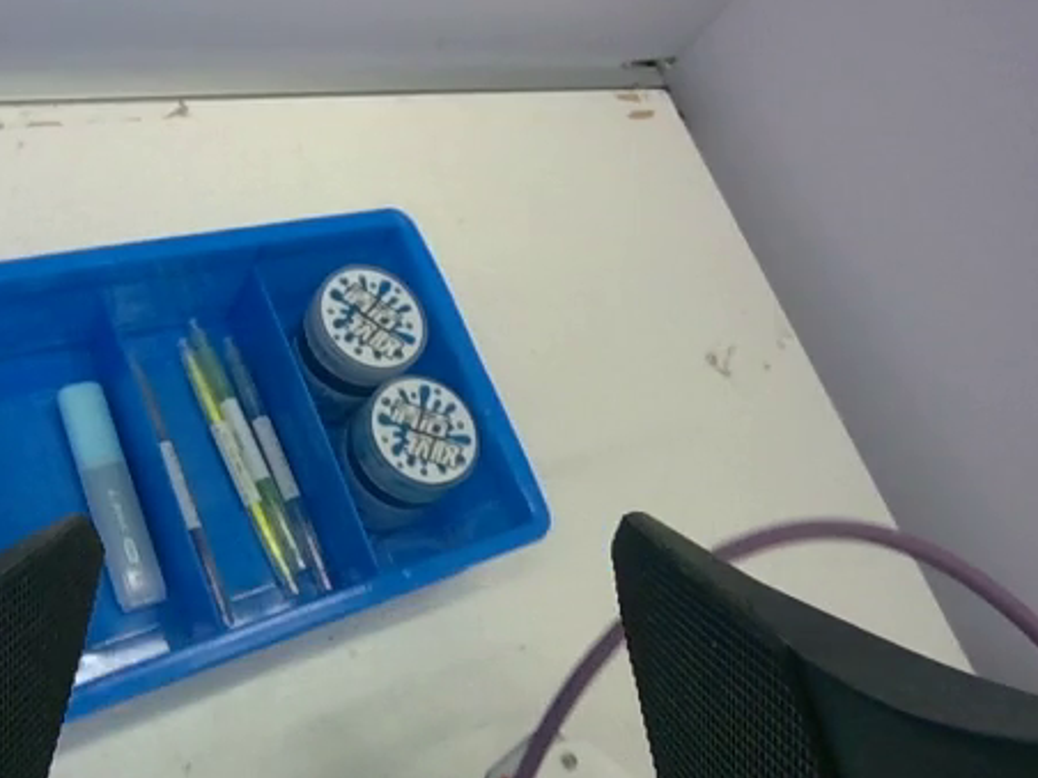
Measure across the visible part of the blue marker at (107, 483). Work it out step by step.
Real size ≈ 11.7 cm
Endpoints: (77, 385), (145, 606)
Size in the image = sqrt((145 - 77)^2 + (606 - 385)^2) = 231 px
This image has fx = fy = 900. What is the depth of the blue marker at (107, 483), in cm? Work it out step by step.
Depth = focal length * real size / size in the image = 900 * 11.7 / 231 = 45.6 cm
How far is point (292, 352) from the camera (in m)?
0.485
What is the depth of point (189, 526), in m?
0.452
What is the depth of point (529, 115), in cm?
70.1
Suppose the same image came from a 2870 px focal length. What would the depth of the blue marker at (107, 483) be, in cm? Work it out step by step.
Depth = focal length * real size / size in the image = 2870 * 11.7 / 231 = 145.4 cm
